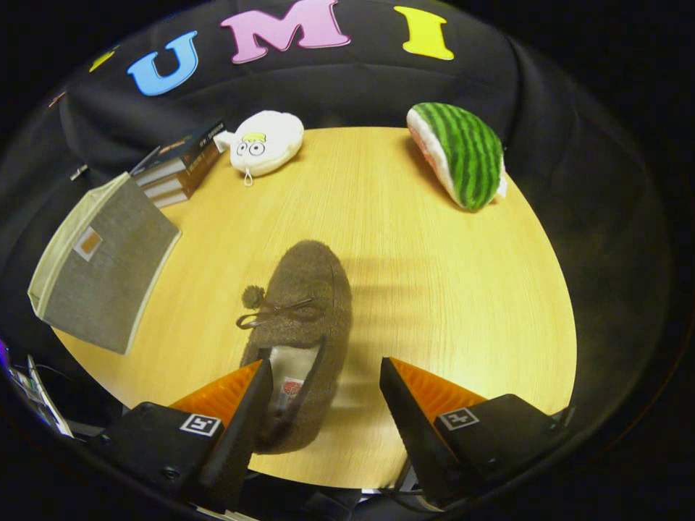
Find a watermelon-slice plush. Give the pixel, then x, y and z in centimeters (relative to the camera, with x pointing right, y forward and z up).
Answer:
(465, 153), at (17.9, 28.9, 18.2)

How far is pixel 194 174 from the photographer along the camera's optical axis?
42.3 cm

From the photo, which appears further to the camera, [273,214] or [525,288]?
[273,214]

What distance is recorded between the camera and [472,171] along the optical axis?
29.6 cm

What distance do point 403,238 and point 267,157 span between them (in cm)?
30.2

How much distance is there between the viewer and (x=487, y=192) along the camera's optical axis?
1.002 feet

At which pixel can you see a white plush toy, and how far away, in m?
[263, 144], 0.377 m

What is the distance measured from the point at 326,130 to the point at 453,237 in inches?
19.57

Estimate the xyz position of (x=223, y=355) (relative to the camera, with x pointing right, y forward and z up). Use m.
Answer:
(-0.142, 0.228, -0.127)

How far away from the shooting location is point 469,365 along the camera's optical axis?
203mm

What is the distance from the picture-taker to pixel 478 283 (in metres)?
0.261

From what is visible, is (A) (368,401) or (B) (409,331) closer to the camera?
(A) (368,401)

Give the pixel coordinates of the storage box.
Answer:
[100,270]

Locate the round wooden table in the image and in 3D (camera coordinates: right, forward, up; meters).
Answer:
(436, 305), at (0.101, 0.250, -0.056)

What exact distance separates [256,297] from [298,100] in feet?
2.312

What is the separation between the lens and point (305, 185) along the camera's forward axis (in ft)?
1.317

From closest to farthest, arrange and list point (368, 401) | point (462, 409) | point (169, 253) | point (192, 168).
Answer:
point (462, 409), point (368, 401), point (169, 253), point (192, 168)

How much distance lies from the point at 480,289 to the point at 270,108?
2.629ft

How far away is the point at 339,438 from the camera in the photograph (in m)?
0.169

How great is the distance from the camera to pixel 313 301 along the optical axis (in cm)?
19.5

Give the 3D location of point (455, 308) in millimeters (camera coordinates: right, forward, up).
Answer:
(124, 245, -61)
